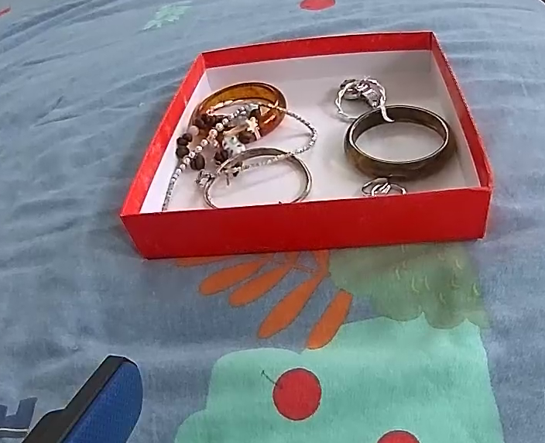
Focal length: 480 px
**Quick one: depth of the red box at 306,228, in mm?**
250 mm

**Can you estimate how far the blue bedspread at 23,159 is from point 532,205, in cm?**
39.9 cm

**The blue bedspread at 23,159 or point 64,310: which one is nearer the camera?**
Point 64,310

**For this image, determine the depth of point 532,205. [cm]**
25.1 cm

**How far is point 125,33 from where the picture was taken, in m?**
0.561 m

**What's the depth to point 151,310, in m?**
0.256 m

